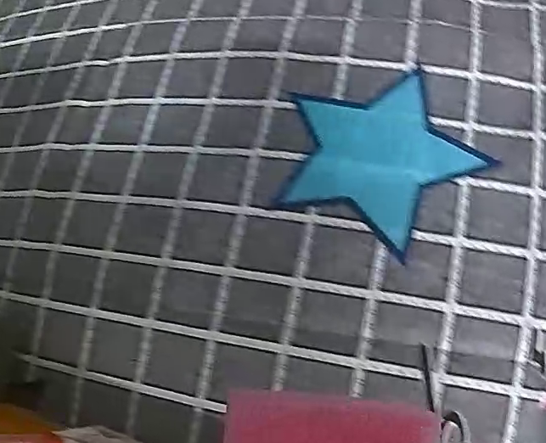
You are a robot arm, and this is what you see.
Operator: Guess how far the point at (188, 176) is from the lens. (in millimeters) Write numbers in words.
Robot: Three hundred thirty-six millimetres.
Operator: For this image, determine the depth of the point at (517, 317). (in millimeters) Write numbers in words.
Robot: Two hundred fifty-five millimetres.
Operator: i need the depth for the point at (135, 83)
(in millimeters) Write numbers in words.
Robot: Three hundred seventy-nine millimetres.
